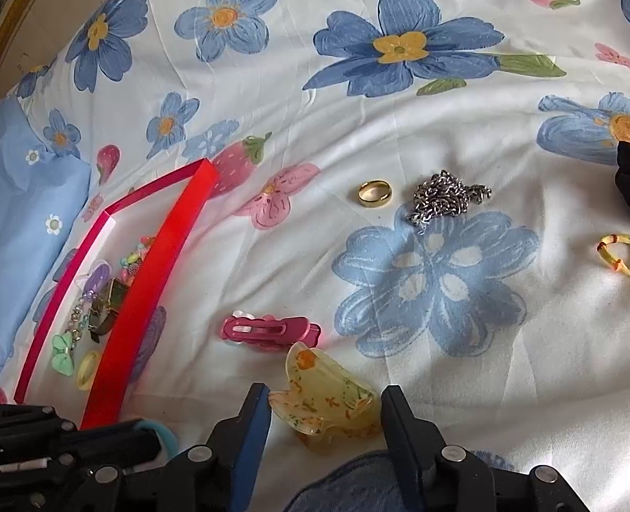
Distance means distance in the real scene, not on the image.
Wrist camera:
the spot at (421, 329) distance from the spot at (419, 492)	8.4 cm
foreground pick, the spot at (419, 492) vs the spot at (403, 253)	the spot at (419, 492)
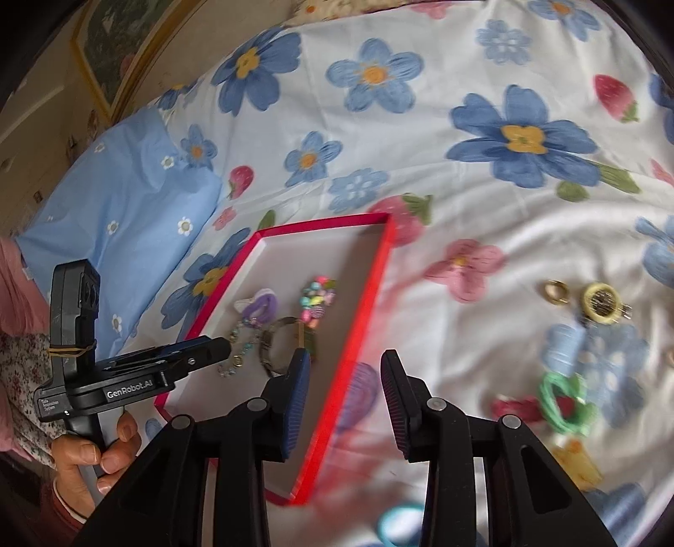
the spot at (180, 298) distance from the spot at (210, 303)	20.3 cm
foreground pick, the spot at (268, 280) vs the spot at (180, 298)	the spot at (268, 280)
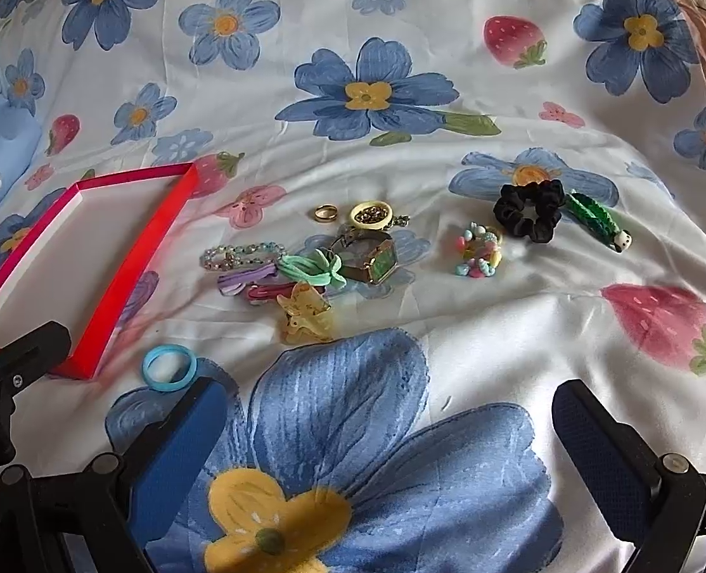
the spot at (113, 155) distance from the spot at (130, 343)	48.3 cm
foreground pick, the spot at (275, 304) vs the spot at (99, 120)	the spot at (275, 304)
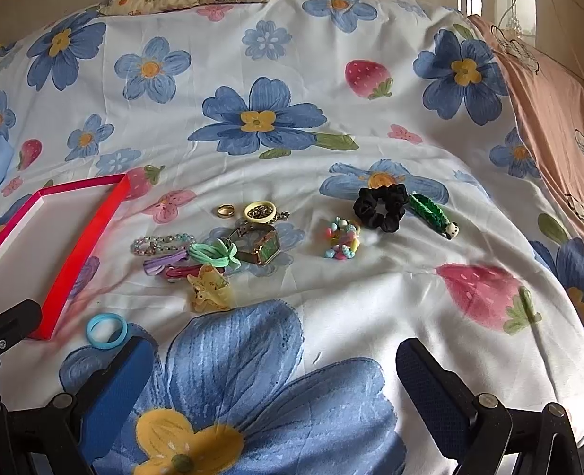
the spot at (59, 192) distance from the spot at (100, 319)	34.6 cm
foreground pick, the spot at (59, 192) vs the spot at (100, 319)	the spot at (100, 319)
